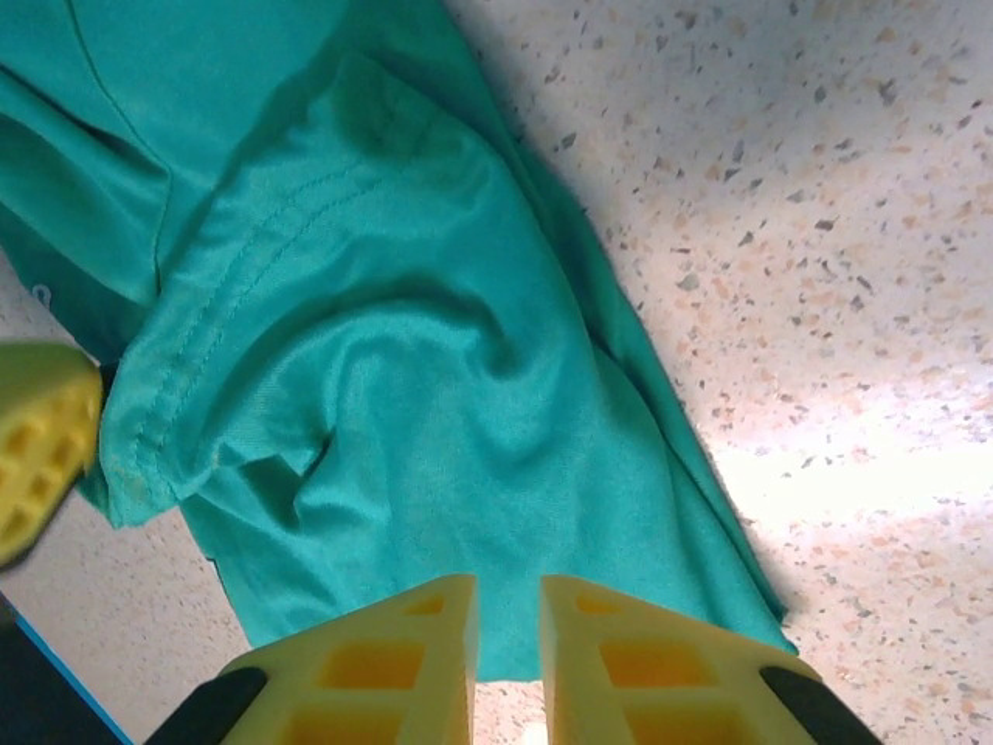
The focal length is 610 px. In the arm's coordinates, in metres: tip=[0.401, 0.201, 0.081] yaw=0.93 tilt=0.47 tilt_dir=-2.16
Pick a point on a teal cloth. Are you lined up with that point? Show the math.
Teal cloth: at (391, 384)
Where the gripper would land: (616, 431)
Error right in the image: about -0.058 m
Error up in the image: about 0.002 m
Image right, in the arm's axes = (cos(yaw), sin(yaw)) = (cos(0.93), sin(0.93)) = (0.598, 0.802)
Image up, in the arm's axes = (-sin(yaw), cos(yaw)) = (-0.802, 0.598)
Move = error right * image right + error up * image up = -0.058 * (0.598, 0.802) + 0.002 * (-0.802, 0.598) = (-0.036, -0.045) m
New position = tip + move = (0.401, 0.201) + (-0.036, -0.045) = (0.365, 0.156) m
Length of the move = sqrt((-0.036)^2 + (-0.045)^2) = 0.058 m
Lined up (within 0.02 m)? 0.058 >= 0.02, so no
